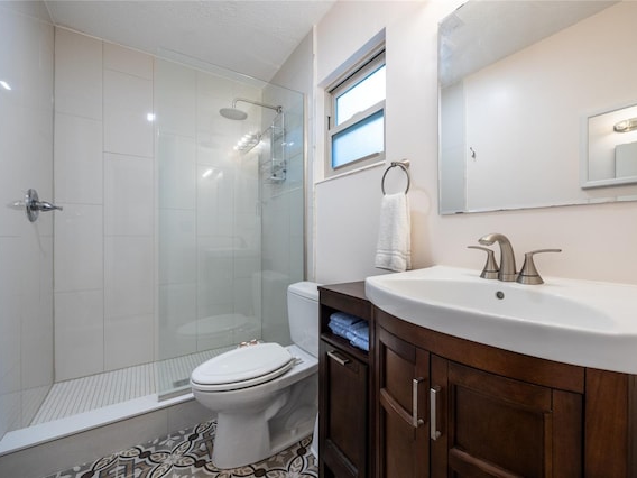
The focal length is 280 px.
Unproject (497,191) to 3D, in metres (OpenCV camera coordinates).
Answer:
(0.59, -0.16, 0.90)

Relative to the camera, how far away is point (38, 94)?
1.64 m

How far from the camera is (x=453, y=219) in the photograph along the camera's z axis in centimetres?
101

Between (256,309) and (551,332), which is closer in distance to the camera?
(551,332)

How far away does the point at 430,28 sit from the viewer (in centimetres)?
109

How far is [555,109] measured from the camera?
789mm

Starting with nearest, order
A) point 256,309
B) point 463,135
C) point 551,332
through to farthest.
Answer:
point 551,332 → point 463,135 → point 256,309

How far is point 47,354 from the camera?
1.76 metres

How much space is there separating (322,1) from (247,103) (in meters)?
0.79

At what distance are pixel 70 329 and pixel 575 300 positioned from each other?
8.56 feet

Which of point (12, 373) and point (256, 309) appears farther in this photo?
point (256, 309)

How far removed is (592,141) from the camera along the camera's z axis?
0.72 meters

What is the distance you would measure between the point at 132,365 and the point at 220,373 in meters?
1.26

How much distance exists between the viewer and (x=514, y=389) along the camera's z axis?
1.51 feet

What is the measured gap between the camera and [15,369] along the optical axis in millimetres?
1349

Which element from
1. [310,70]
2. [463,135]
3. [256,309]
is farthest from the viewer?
[256,309]

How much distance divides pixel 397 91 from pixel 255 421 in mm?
1660

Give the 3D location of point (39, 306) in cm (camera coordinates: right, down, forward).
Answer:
(-159, 39, 165)

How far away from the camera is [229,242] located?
6.97 feet

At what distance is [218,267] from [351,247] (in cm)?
111

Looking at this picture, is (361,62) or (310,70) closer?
(361,62)

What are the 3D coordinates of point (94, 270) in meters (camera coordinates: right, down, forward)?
(-1.54, 0.22, 1.98)

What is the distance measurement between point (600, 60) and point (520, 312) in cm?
69
